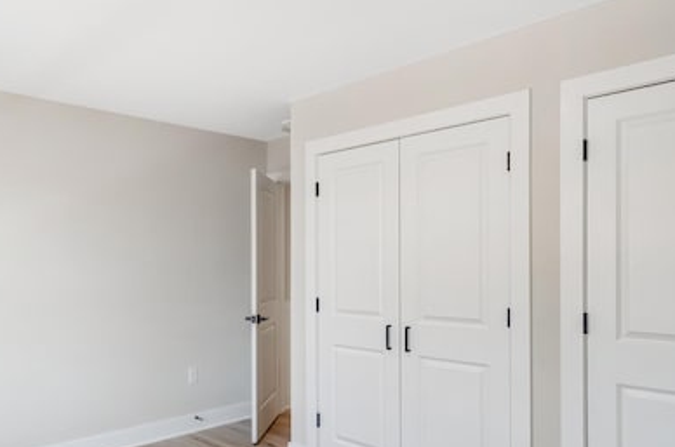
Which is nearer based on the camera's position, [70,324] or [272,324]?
[70,324]

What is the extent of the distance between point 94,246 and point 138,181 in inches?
23.9

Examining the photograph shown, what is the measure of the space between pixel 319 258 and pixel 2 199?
2.08 metres

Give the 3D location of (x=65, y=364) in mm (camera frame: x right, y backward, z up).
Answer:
(-1874, -3433, -968)

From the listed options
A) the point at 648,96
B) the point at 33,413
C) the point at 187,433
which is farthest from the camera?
the point at 187,433

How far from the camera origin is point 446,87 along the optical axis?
3.04 m

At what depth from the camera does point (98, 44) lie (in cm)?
269

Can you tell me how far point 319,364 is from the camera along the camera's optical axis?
350 centimetres

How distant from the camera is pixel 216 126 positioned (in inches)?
173

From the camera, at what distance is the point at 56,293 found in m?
3.43

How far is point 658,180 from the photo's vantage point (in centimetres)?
241

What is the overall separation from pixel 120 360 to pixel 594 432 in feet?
9.80

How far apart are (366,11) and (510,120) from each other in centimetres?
88

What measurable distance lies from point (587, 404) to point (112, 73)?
2.99 meters

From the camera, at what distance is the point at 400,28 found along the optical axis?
2743 mm

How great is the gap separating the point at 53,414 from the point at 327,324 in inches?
77.3

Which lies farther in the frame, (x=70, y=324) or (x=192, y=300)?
(x=192, y=300)

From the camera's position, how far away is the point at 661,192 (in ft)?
7.86

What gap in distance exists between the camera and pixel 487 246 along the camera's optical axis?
285 cm

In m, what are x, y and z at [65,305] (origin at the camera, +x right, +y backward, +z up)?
(-1.88, -3.47, -0.56)

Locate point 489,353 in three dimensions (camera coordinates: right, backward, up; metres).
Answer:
(0.74, -2.79, -0.66)

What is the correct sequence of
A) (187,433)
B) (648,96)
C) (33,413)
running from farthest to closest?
(187,433)
(33,413)
(648,96)

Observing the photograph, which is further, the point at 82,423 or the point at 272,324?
the point at 272,324
